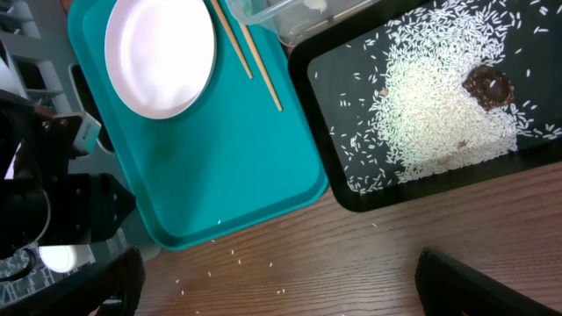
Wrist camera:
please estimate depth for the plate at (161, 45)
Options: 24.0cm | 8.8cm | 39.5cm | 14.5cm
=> 39.5cm
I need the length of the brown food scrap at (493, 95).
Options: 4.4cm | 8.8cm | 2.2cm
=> 4.4cm
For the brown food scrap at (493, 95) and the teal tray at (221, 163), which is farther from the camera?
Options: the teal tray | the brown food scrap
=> the teal tray
